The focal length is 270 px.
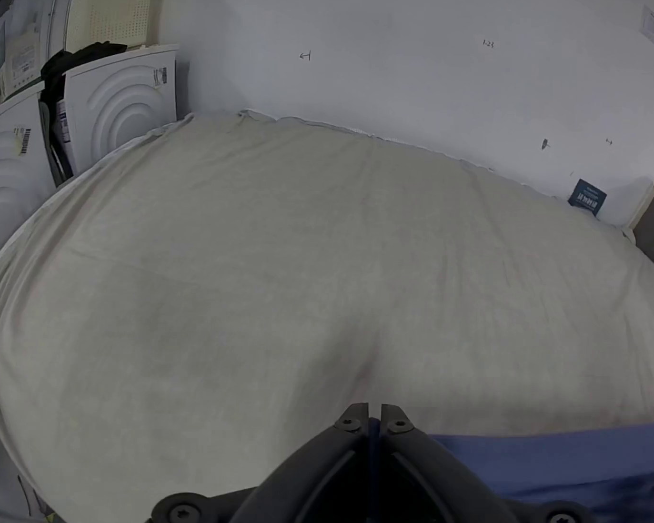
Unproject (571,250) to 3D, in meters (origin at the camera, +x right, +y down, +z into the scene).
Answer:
(0.579, -0.042, 0.468)

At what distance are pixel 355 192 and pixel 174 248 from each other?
1.094ft

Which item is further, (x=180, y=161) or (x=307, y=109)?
(x=307, y=109)

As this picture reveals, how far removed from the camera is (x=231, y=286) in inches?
12.44

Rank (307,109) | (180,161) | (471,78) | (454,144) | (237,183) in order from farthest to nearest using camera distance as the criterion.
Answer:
1. (307,109)
2. (454,144)
3. (471,78)
4. (180,161)
5. (237,183)

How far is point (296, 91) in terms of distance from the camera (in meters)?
0.998

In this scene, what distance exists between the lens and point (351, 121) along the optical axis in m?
1.004

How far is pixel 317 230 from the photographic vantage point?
408 millimetres

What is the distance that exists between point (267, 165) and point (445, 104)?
71.4 cm

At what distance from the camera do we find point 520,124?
29.93 inches

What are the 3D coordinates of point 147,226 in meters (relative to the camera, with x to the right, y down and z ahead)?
(-0.301, -0.064, 0.396)

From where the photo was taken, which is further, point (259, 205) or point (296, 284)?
point (259, 205)

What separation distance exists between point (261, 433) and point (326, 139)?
775 millimetres

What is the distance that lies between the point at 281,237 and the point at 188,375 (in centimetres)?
22.4

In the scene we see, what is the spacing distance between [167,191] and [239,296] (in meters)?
0.327

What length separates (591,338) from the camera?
0.276 meters

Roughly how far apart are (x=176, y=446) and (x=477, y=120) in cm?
116.5

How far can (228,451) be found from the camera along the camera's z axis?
183mm

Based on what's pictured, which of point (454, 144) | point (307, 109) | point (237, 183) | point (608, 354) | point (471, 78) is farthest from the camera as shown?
point (307, 109)

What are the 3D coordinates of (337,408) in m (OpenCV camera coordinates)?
(0.005, 0.130, 0.218)

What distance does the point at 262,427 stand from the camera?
203 millimetres

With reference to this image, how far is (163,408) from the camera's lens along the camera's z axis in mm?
202

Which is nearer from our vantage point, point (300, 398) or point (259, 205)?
point (300, 398)
